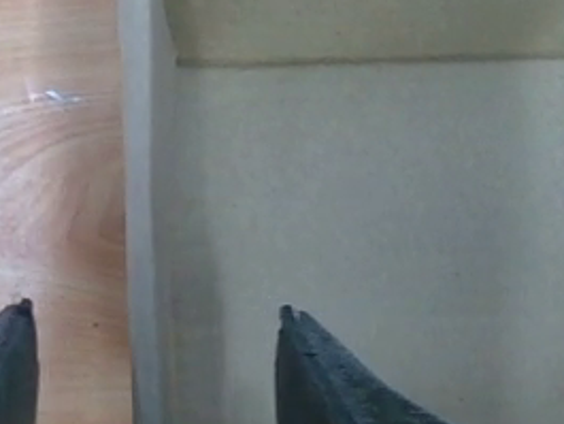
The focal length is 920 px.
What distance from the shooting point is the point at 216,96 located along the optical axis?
7.47 inches

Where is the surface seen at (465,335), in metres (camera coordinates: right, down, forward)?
(0.038, 0.026, 0.200)

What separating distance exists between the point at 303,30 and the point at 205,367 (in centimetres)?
7.0

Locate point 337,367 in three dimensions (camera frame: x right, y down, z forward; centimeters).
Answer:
(0.7, 2.0, 11.8)

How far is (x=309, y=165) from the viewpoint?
0.194 m

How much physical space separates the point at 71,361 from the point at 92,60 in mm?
63

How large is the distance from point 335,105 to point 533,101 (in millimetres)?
43

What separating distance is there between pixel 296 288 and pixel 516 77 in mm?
64

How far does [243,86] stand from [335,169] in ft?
0.085

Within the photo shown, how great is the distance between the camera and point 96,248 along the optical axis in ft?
0.626

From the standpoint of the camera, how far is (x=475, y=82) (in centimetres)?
20.0

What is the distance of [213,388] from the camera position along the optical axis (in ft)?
0.619

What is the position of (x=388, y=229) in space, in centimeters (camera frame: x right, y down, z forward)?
(2.1, 0.4, 19.7)

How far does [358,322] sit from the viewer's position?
0.643 ft

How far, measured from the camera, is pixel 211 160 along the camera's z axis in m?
0.190

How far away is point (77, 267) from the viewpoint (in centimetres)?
19.0

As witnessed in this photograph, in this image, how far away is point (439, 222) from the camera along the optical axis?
0.200 metres

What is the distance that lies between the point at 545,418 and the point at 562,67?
2.94 inches
